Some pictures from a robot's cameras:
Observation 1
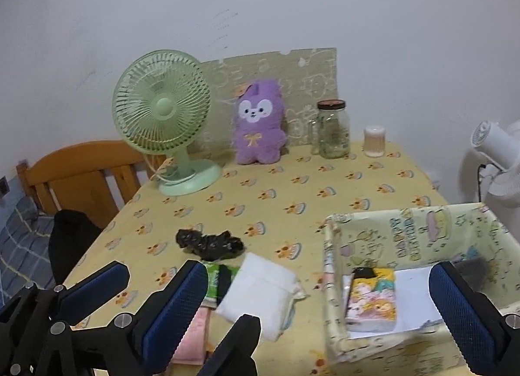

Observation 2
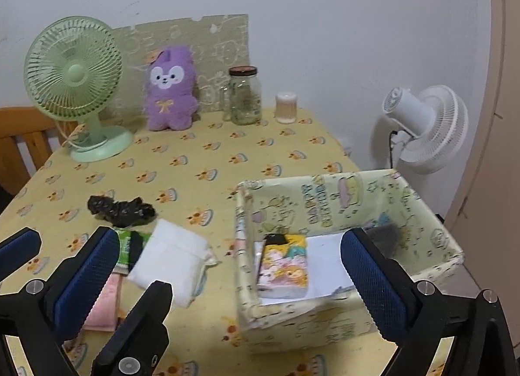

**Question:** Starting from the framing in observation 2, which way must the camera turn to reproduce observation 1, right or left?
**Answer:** left

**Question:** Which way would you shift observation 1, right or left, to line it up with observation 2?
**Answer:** left

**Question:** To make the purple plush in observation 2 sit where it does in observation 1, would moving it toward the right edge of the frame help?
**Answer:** yes

